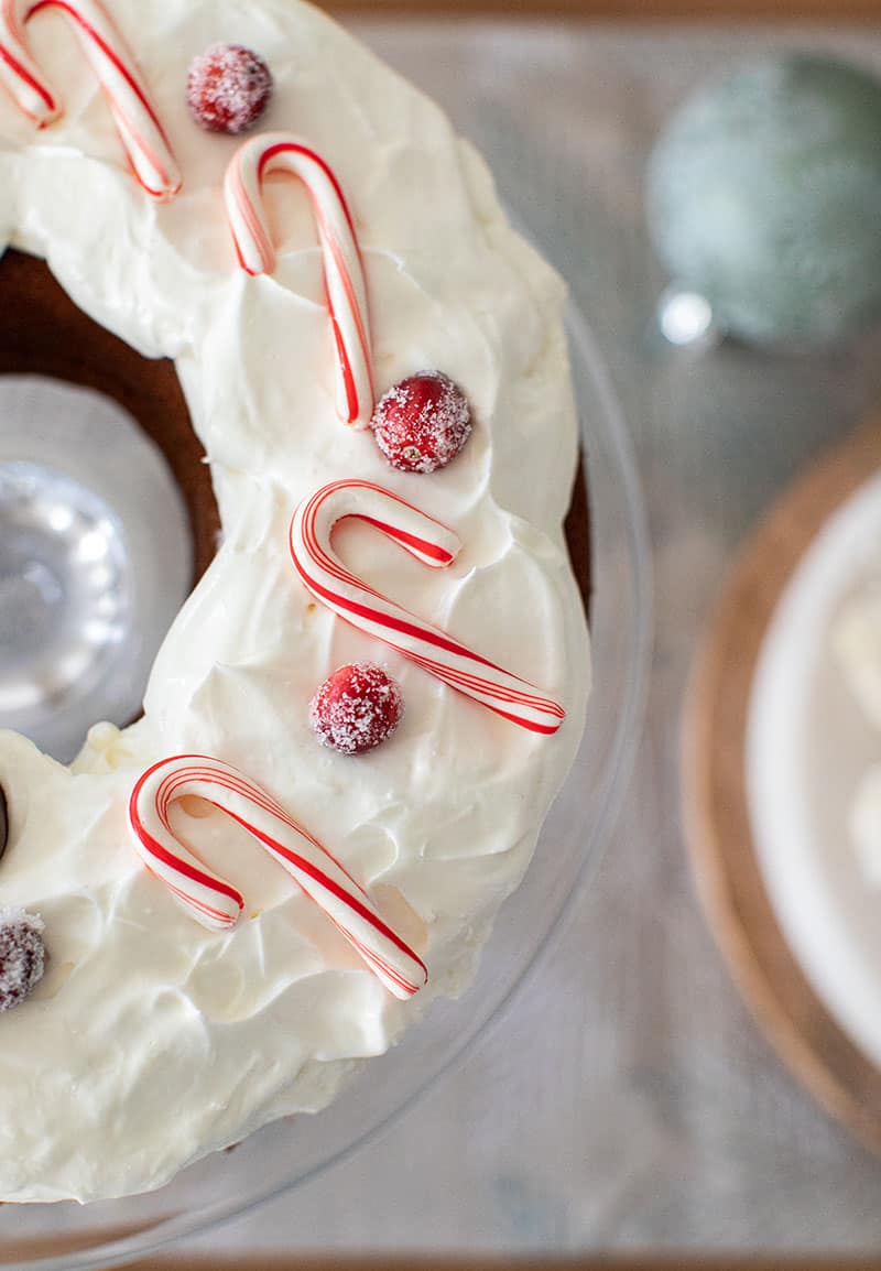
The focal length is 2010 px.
Q: Tell me the distance from the viewpoint to the sugared cranberry located at (x=422, y=422).
A: 373 mm
Q: What's the camera's distance to the red and white striped candy cane located at (x=279, y=844)?
A: 360 mm
Q: farther from camera: pixel (x=26, y=454) than pixel (x=240, y=695)?
A: yes
